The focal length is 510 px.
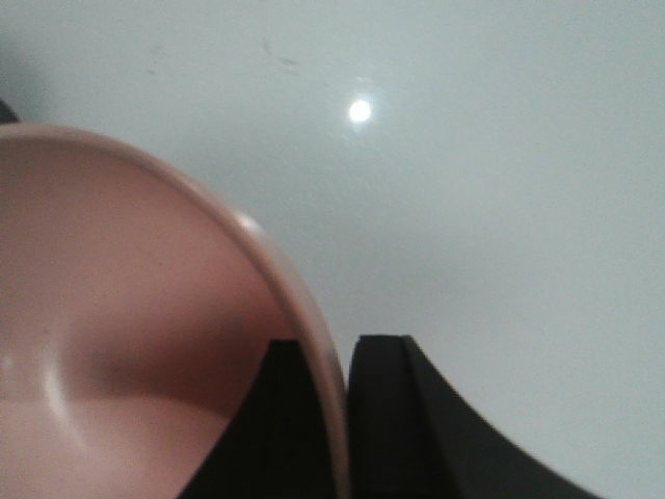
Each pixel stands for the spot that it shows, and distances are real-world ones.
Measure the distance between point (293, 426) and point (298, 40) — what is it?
303 millimetres

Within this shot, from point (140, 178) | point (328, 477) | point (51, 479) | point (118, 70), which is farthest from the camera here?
point (118, 70)

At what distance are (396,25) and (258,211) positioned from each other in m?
0.154

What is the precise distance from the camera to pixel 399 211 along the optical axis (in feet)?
0.978

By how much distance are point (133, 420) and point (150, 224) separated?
6.2 cm

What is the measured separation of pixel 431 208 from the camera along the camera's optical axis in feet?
0.976

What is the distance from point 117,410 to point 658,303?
0.266m

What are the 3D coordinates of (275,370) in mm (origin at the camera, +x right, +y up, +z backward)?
(-11, -26, -100)

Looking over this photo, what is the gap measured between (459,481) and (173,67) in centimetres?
33.4

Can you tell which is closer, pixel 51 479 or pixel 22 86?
pixel 51 479

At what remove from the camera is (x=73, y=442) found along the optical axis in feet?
0.494

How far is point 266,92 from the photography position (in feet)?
1.084

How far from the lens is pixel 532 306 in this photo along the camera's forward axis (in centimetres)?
27.7

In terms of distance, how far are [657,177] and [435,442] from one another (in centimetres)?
28.3

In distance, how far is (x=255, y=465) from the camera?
0.248ft

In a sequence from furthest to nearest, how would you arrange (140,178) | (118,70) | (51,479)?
1. (118,70)
2. (51,479)
3. (140,178)

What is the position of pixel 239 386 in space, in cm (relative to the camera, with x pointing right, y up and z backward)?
(-2.6, -4.3, -14.7)

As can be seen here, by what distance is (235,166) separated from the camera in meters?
0.316

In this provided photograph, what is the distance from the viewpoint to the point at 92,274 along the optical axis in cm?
14.4

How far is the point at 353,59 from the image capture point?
0.333 metres

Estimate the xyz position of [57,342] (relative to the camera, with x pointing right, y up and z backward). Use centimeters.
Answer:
(-7.9, -3.1, -15.0)

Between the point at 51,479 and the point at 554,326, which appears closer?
the point at 51,479

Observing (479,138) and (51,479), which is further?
(479,138)
